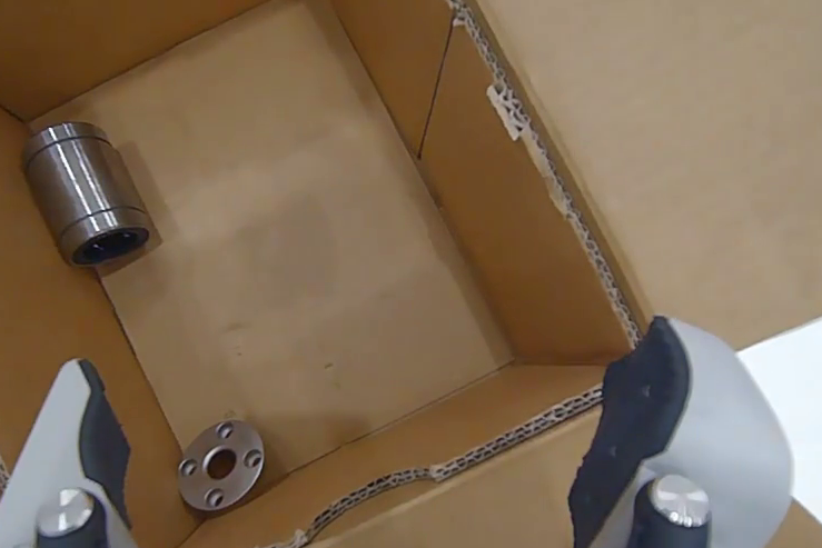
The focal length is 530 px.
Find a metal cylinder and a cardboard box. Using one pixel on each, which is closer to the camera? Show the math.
Metal cylinder: at (77, 176), depth ~ 30.0 cm
Cardboard box: at (457, 78), depth ~ 21.9 cm
Comparison: 21.9 < 30.0
Closer: cardboard box
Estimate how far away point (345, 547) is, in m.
0.182
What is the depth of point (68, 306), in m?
0.287
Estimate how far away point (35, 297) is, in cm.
26.2
